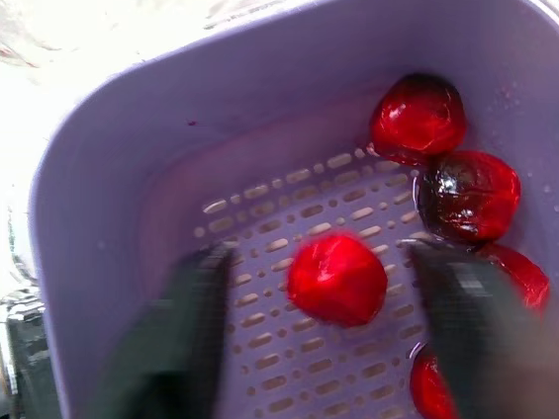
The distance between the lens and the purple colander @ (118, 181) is 13 cm.
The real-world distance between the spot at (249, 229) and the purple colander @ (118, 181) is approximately 5 cm.
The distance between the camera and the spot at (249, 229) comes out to 15 cm.
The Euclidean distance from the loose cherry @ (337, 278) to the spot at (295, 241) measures 4 cm.
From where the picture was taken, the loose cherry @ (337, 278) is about 11 cm away.
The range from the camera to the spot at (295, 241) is 15 cm.
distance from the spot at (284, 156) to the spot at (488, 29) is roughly 8 cm
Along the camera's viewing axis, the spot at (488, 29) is 10 cm out.
